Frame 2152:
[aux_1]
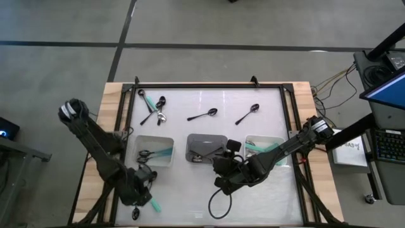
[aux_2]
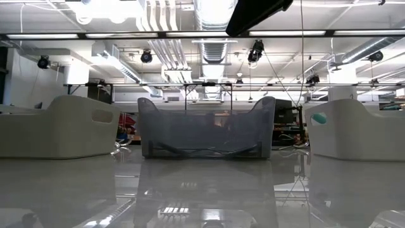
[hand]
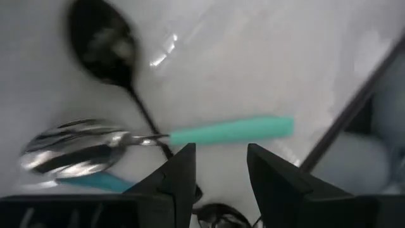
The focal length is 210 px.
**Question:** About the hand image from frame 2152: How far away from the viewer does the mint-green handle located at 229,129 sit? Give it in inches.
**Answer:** About 7 inches

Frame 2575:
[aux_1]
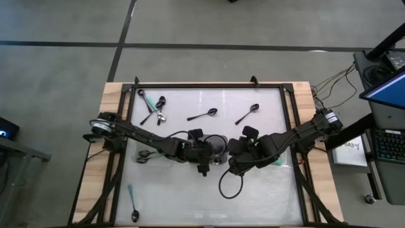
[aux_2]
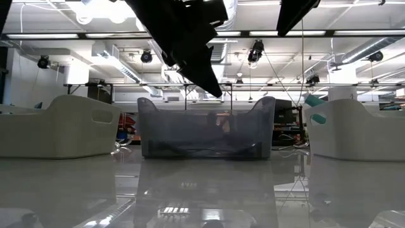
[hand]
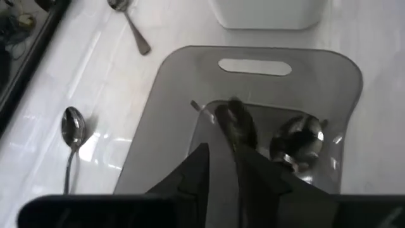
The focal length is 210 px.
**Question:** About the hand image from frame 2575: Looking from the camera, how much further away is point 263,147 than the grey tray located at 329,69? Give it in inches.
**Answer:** About 2 inches

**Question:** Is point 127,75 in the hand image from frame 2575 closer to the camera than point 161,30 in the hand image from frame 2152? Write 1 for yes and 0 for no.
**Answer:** 0

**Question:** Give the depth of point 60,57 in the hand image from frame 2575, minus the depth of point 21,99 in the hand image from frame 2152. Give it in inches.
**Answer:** 9 inches

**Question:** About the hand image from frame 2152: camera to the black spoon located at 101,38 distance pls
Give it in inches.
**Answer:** About 5 inches

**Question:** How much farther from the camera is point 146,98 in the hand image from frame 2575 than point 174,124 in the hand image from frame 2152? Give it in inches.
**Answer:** 4 inches

